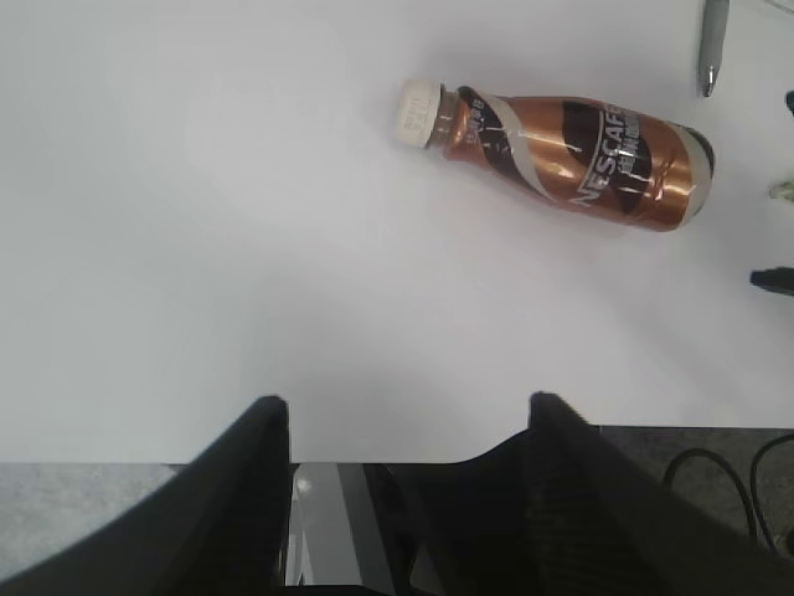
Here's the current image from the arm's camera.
1. For the sentence 'the bottle at 586,155 is ___ than the white cap at 419,99', which word would give a wrong statement, bigger or smaller?
[A] bigger [B] smaller
[B] smaller
2. Suppose a toy car drives from the bottle at 586,155 straight to the photo's right side. Does it have to cross the middle of the photo?
[A] yes [B] no
[B] no
3. After the wrist spins the camera half a turn around its viewing axis, where would the bottle at 586,155 be relative to the white cap at 419,99: right or left?
[A] left [B] right
[A] left
4. Would the bottle at 586,155 slide through a gap that the white cap at 419,99 only barely fits through?
[A] no [B] yes
[A] no
